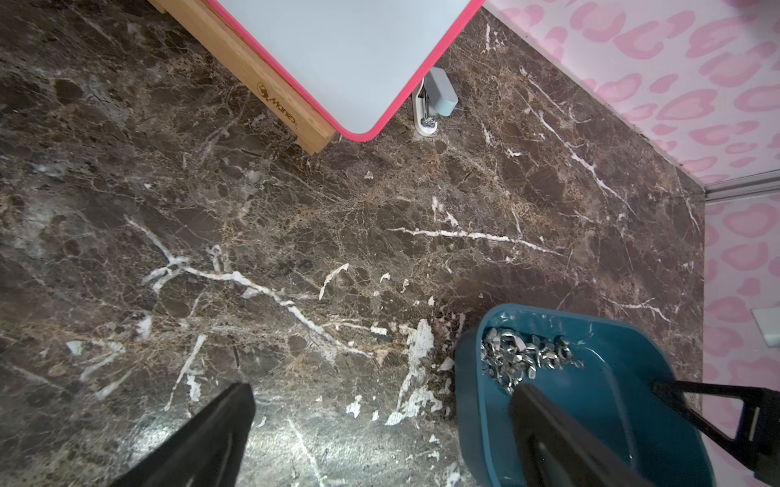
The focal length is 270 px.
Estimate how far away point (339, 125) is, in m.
0.220
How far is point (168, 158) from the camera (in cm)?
22.2
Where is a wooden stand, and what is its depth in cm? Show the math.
Position in the image: (304, 115)
Edge pixels: (235, 75), (256, 52)
Span in the image = √((256 − 235)² + (75 − 52)²) = 31 px
Real span ≈ 2.3 cm
Depth = focal length × real span ÷ span in the image = 270 × 2.3 ÷ 31 = 20.0 cm
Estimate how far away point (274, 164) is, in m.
0.253
